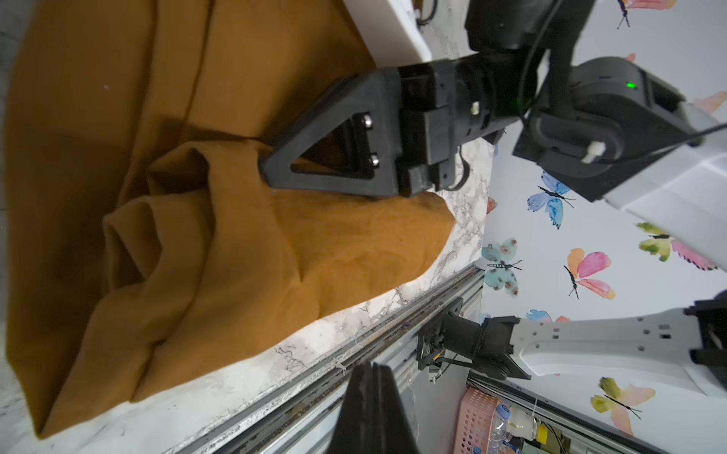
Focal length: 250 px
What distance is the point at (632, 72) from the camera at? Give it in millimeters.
Its depth is about 154 millimeters.
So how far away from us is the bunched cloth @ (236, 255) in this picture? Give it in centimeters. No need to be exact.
It's 11 centimeters away.
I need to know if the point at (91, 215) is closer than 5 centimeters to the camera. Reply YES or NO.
NO
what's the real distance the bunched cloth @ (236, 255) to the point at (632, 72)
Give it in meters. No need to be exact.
I get 0.24 meters.
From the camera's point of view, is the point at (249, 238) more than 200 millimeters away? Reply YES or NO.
NO
